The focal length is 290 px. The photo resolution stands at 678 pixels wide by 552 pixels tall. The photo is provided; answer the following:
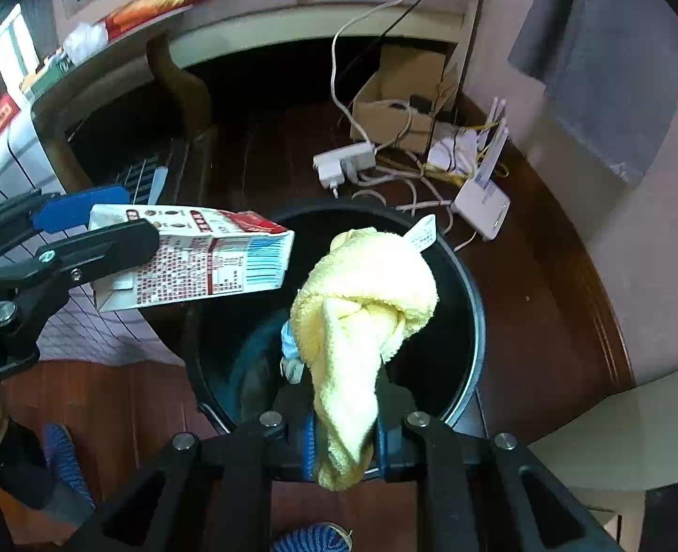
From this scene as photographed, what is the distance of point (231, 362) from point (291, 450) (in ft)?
0.778

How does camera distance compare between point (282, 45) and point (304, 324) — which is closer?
point (304, 324)

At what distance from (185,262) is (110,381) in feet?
1.737

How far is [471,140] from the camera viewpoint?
66.3cm

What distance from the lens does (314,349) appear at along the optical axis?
0.096m

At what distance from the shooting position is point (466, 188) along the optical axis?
21.26 inches

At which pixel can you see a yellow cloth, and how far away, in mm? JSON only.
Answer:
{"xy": [362, 304], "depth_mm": 106}

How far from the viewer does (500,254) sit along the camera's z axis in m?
0.528

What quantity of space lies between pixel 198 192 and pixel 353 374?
55.8 cm

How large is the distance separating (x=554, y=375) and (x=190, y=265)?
58.1 centimetres

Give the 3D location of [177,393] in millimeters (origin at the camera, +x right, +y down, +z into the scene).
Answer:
(-283, 201, 413)

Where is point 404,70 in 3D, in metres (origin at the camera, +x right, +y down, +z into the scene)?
(0.195, -0.625, 0.693)

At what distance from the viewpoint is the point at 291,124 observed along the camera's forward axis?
0.759 m

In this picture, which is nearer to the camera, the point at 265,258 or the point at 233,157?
the point at 265,258

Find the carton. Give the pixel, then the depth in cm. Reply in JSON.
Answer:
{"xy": [207, 259], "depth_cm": 13.1}

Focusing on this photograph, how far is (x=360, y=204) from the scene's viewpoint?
26.7cm

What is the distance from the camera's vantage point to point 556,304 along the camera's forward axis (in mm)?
469

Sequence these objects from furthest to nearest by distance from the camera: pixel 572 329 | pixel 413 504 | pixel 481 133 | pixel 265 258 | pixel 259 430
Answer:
pixel 481 133
pixel 572 329
pixel 413 504
pixel 265 258
pixel 259 430

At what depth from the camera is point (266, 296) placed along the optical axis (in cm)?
33.3
